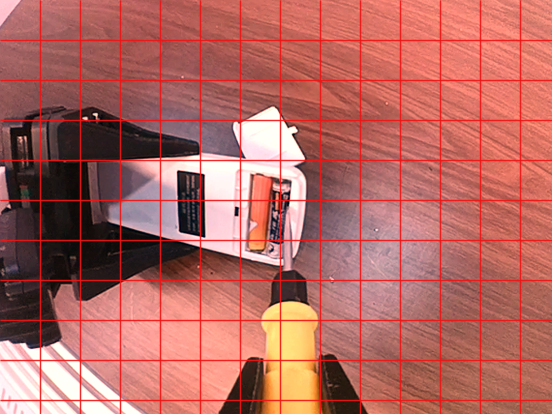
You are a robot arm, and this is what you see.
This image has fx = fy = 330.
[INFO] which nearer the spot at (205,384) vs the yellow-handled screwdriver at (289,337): The yellow-handled screwdriver at (289,337).
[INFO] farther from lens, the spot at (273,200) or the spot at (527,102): The spot at (527,102).
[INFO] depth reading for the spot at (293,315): 101 millimetres.
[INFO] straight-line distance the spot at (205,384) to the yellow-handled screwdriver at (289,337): 142 millimetres.
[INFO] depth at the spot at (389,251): 200 millimetres.
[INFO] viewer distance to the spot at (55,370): 215 millimetres.
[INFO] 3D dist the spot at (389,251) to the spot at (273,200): 85 millimetres.
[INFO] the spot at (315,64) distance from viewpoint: 241 millimetres.
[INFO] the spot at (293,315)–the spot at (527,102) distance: 256 millimetres.
